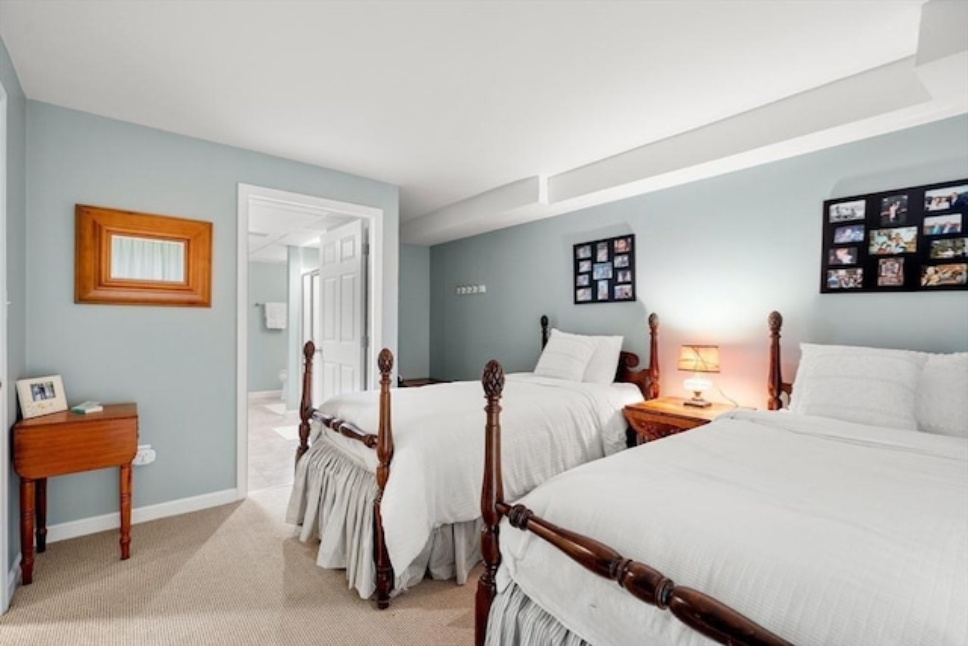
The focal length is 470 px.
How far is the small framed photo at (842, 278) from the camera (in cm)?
268.9
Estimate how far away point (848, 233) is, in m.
2.676
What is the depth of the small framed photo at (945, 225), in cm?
237.9
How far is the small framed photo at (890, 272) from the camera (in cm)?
253.5
